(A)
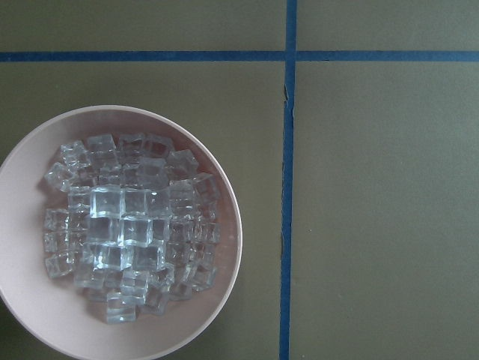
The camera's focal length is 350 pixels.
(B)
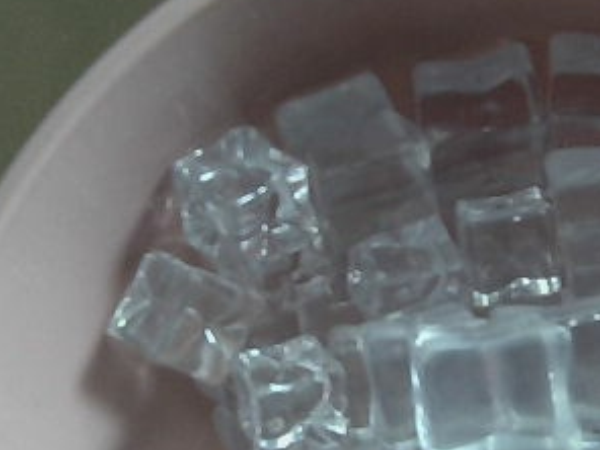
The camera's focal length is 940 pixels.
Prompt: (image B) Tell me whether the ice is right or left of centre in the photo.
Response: left

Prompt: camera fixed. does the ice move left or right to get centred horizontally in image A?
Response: right

